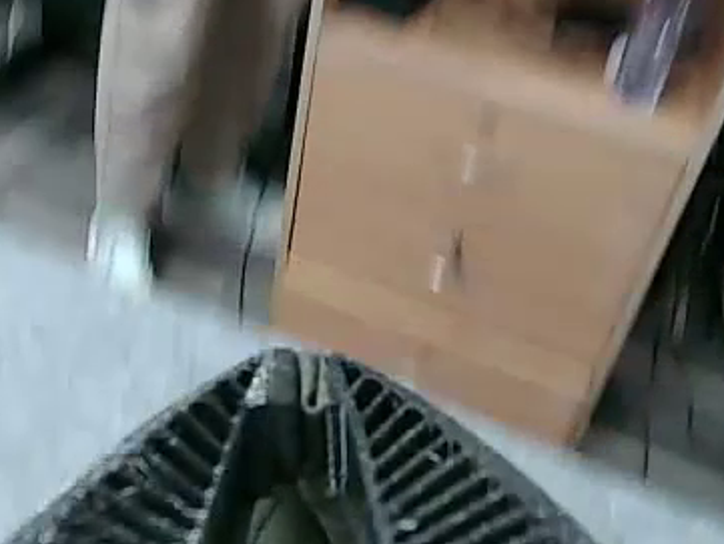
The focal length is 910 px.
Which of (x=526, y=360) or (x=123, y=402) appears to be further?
(x=526, y=360)

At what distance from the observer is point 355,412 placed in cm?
11.5

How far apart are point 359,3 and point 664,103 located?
0.39m

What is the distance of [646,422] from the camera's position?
153.0 centimetres

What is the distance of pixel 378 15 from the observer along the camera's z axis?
1.12 m

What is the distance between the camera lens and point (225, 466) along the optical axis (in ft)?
0.35

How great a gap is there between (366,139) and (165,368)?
1.991 feet

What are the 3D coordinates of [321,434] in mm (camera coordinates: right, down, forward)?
(-5, 21, 121)

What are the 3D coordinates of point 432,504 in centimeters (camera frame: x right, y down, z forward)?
(0.7, 2.5, 9.9)

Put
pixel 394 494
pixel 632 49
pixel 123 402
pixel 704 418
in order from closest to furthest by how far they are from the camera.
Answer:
pixel 394 494, pixel 123 402, pixel 632 49, pixel 704 418

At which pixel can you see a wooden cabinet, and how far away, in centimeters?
(526,231), 115.7 centimeters

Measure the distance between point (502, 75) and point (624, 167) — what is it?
0.585 ft

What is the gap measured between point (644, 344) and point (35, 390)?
130.4 centimetres

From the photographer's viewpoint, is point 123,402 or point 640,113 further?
point 640,113

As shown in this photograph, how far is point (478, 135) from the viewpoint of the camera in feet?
3.63

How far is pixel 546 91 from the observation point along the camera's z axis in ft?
3.47

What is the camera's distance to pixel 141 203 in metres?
1.50

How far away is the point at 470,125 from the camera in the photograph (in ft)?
3.62
